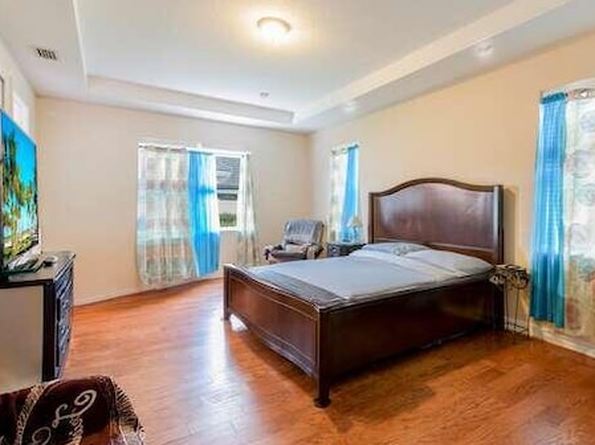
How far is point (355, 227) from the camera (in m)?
5.111
